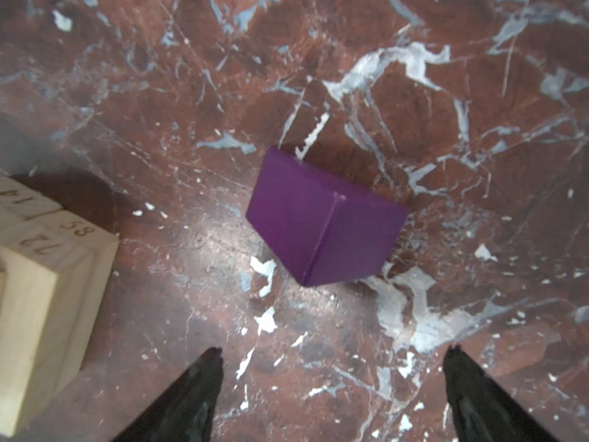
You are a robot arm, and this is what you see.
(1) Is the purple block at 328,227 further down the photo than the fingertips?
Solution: no
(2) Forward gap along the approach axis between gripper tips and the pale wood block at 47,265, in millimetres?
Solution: 7 millimetres
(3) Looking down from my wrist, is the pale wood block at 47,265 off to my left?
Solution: yes
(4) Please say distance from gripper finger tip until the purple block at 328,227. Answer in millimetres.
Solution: 49 millimetres
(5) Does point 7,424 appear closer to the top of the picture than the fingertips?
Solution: no
